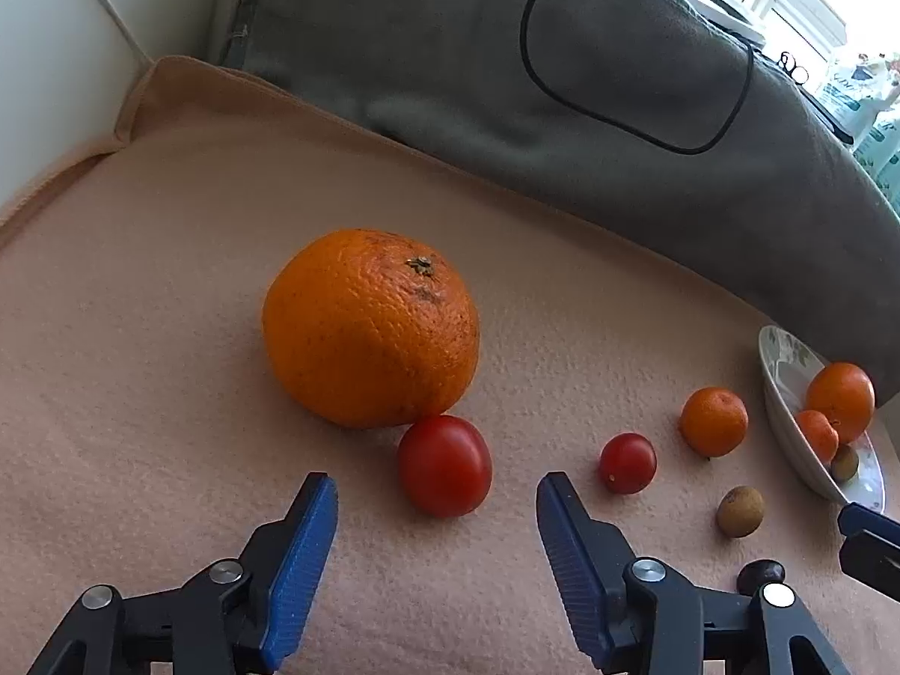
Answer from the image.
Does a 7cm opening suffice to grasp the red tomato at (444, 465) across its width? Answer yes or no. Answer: yes
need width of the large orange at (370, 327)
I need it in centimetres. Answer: 7.0cm
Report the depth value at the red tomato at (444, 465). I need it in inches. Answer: 5.3in
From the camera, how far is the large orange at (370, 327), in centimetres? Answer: 12.5cm
